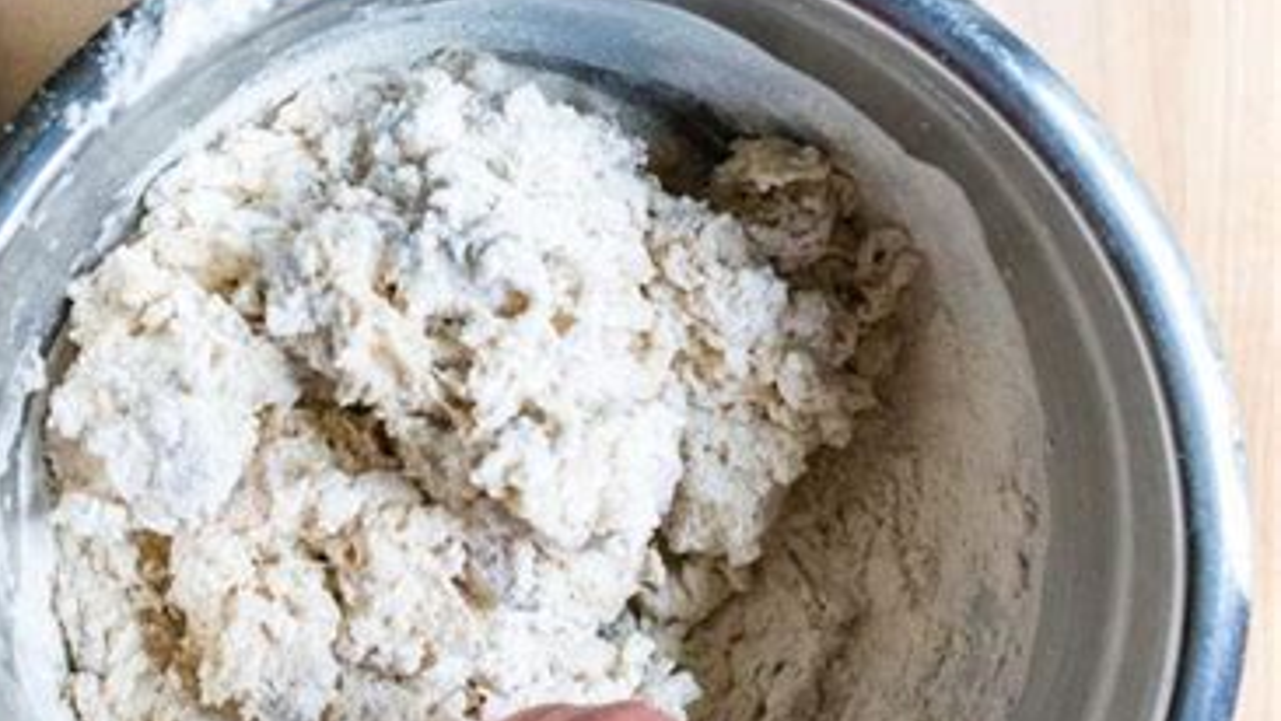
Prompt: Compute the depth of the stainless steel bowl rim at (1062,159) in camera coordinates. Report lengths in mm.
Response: I'd estimate 729mm.

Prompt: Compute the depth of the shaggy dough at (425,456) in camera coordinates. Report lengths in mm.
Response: I'd estimate 782mm.

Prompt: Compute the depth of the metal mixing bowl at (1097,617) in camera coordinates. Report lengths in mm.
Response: I'd estimate 758mm.

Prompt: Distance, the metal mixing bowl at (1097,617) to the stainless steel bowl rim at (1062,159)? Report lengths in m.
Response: Best guess: 0.096m.

